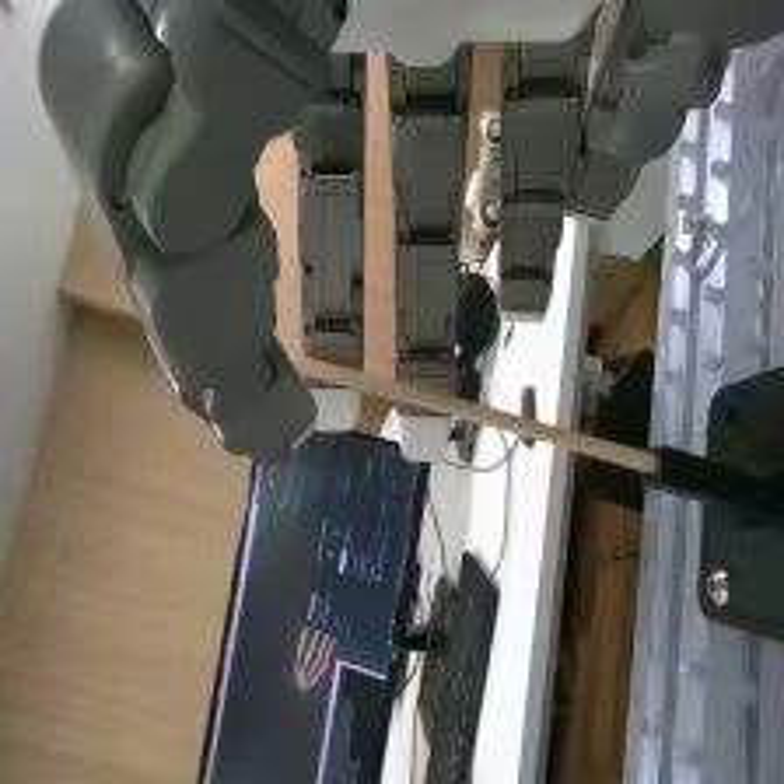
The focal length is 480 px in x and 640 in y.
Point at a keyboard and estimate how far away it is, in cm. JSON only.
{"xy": [470, 624], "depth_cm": 67.9}
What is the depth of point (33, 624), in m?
2.321
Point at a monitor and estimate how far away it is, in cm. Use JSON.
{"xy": [320, 607], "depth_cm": 85.6}
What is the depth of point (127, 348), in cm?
254.1
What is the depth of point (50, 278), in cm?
236.8
